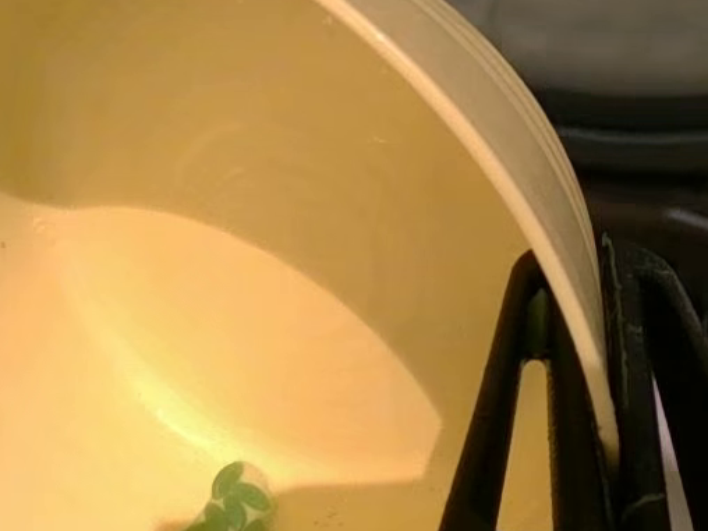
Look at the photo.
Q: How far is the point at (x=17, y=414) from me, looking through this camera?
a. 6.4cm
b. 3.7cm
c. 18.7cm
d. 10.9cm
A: c
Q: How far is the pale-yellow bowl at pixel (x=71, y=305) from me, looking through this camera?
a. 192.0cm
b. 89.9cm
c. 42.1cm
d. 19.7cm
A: d
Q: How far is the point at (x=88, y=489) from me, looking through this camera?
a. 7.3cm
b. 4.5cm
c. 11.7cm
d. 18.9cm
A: d
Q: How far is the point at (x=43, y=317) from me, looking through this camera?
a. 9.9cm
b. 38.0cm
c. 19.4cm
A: c
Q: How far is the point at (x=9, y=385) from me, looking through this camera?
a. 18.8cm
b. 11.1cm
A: a
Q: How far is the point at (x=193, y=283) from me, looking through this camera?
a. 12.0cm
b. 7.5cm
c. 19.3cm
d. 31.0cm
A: c
